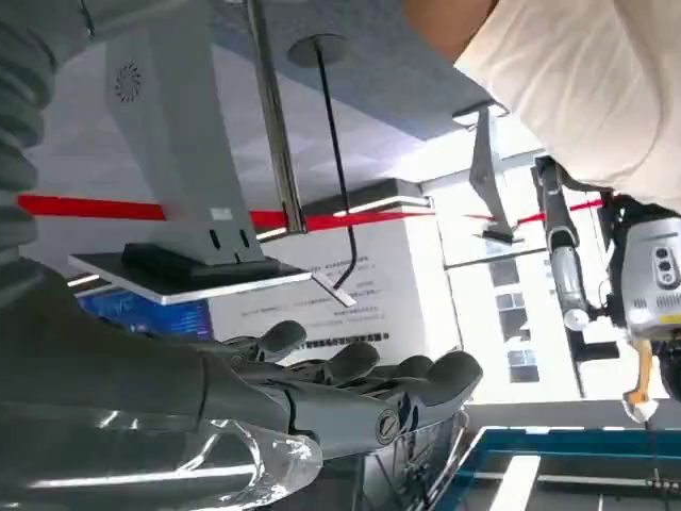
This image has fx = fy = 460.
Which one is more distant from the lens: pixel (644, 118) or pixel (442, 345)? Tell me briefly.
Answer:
Pixel (442, 345) sits farther back.
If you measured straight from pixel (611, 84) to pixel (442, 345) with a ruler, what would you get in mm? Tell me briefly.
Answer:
5580 millimetres
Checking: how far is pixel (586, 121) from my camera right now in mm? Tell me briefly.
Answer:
Somewhere near 530 millimetres.
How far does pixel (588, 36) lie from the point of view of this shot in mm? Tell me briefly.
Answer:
It's about 485 millimetres away.
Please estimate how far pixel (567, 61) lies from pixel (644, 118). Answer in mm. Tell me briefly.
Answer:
Around 118 millimetres, point to point.
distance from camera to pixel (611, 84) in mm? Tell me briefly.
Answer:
506 millimetres, roughly.
